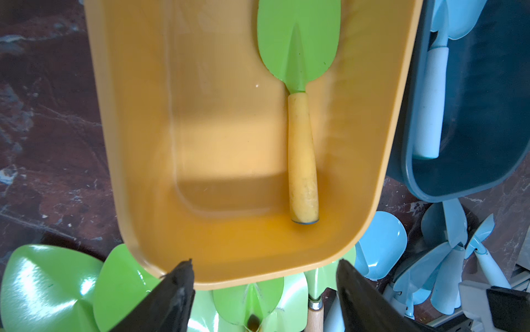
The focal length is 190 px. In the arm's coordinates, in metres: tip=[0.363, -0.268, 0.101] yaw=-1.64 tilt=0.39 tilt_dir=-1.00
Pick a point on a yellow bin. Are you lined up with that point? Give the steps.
Yellow bin: at (194, 100)
Going straight down, the gripper lands at: (236, 201)
Offset right in the image ≈ -0.029 m
Offset up in the image ≈ 0.083 m
Image right, in the arm's axes = (cos(yaw), sin(yaw)) = (cos(-1.64), sin(-1.64)) = (-0.069, -0.998)
Image up, in the arm's axes = (-sin(yaw), cos(yaw)) = (0.998, -0.069)
Move = offset right · image right + offset up · image up = -0.029 · (-0.069, -0.998) + 0.083 · (0.998, -0.069) = (0.085, 0.023) m
Goal = tip + move = (0.363, -0.268) + (0.085, 0.023) = (0.448, -0.245) m
Distance to move = √(0.085² + 0.023²) = 0.088 m
Lined up (within 0.02 m)? 0.088 ≥ 0.02, so no
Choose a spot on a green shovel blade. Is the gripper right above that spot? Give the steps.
Green shovel blade: at (299, 25)
Going straight down, the gripper lands at: (236, 201)
Offset right in the image ≈ 0.054 m
Offset up in the image ≈ 0.136 m
Image right, in the arm's axes = (cos(yaw), sin(yaw)) = (cos(-1.64), sin(-1.64)) = (-0.069, -0.998)
Image up, in the arm's axes = (-sin(yaw), cos(yaw)) = (0.998, -0.069)
Move = offset right · image right + offset up · image up = 0.054 · (-0.069, -0.998) + 0.136 · (0.998, -0.069) = (0.132, -0.063) m
Goal = tip + move = (0.363, -0.268) + (0.132, -0.063) = (0.495, -0.331) m
Distance to move = √(0.132² + (-0.063)²) = 0.146 m
Lined up (within 0.02 m)? 0.146 ≥ 0.02, so no
